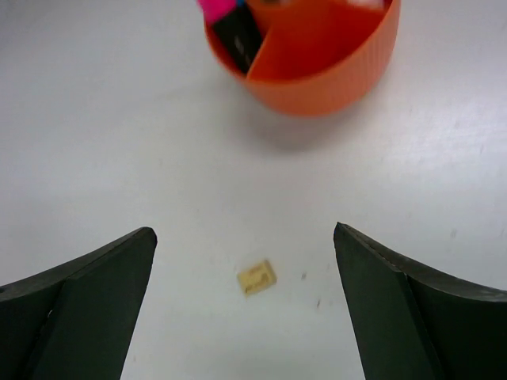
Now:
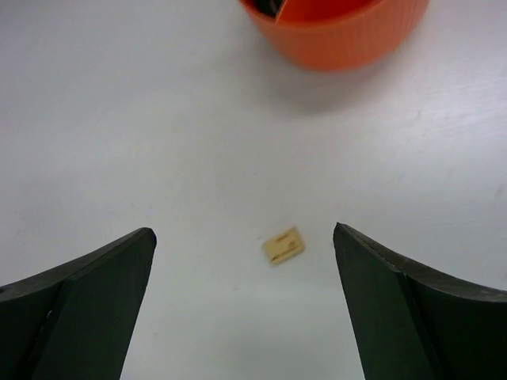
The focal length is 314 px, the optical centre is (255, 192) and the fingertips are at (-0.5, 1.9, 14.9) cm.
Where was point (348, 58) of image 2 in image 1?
[322, 107]
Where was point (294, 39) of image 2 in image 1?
[270, 93]
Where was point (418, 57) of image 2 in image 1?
[386, 101]
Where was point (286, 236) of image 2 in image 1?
[259, 268]
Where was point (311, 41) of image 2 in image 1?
[285, 95]
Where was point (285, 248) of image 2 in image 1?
[258, 280]
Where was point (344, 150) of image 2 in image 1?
[318, 187]
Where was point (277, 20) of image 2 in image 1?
[248, 79]
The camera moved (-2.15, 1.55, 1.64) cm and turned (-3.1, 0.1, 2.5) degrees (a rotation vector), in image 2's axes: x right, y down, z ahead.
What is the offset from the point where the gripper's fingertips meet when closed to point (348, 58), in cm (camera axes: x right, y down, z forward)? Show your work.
In image 1: (322, 107)
Lens distortion: small
With the camera's turn undone = (322, 107) rotated by (3.1, -0.1, -2.5) degrees = (318, 86)
Parallax in x = 318 - 348 = -30 px
Pixels from centre = 318 - 255 = 63 px
Depth = (focal length × move right - pixels from centre × move ahead) / parallax = (314 × (-2.15) - 63 × 1.64) / (-30) = (-675.1 - 103.32) / (-30) = -778.42 / (-30) = 25.9 cm
Right of the camera = (x - centre x) × depth / focal length = (348 - 255) × 25.9 / 314 = 7.7 cm
Down from the camera = (y - centre y) × depth / focal length = (58 - 192) × 25.9 / 314 = -11.1 cm
Offset = (right, down, depth) - fingertips = (7.7, -11.1, 25.9) - (-0.5, 1.9, 14.9) = (8.2, -13.0, 11.0) cm
Between the fingers? no
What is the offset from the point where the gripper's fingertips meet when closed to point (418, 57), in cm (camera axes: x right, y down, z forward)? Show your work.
In image 1: (386, 101)
Lens distortion: small
With the camera's turn undone = (386, 101) rotated by (3.1, -0.1, -2.5) degrees = (383, 77)
Parallax in x = 383 - 418 = -35 px
Pixels from centre = 383 - 255 = 128 px
Depth = (focal length × move right - pixels from centre × move ahead) / parallax = (314 × (-2.15) - 128 × 1.64) / (-35) = (-675.1 - 209.92) / (-35) = -885.02 / (-35) = 25.3 cm
Right of the camera ≈ 13.4 cm
Down from the camera ≈ -11.0 cm
Offset = (right, down, depth) - fingertips = (13.4, -11.0, 25.3) - (-0.5, 1.9, 14.9) = (13.9, -12.9, 10.4) cm
Between the fingers? no
